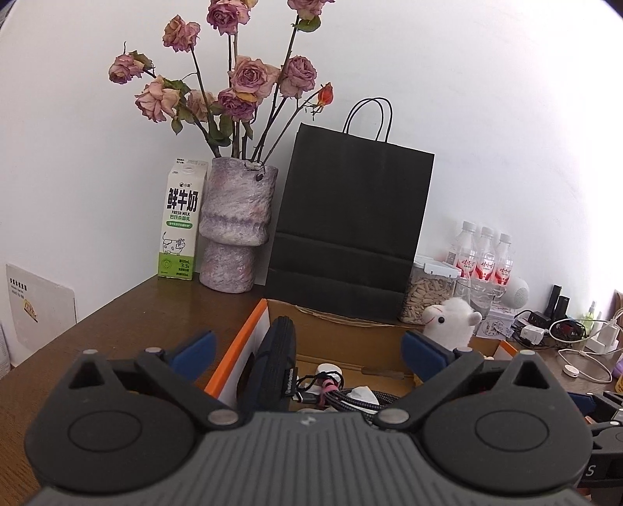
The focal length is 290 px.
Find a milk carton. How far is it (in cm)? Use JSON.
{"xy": [187, 176], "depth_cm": 49.5}
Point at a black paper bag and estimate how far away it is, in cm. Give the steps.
Position in the image: (353, 202)
Edges: (283, 197), (420, 227)
Size in the image = √((420 − 283)² + (227 − 197)²) = 140 px
Real size ≈ 25.0 cm
Depth = focal length × real size / size in the image = 290 × 25.0 / 140 = 51.8 cm
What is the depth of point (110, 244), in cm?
61.1
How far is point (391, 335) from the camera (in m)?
0.332
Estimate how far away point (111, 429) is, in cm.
4.5
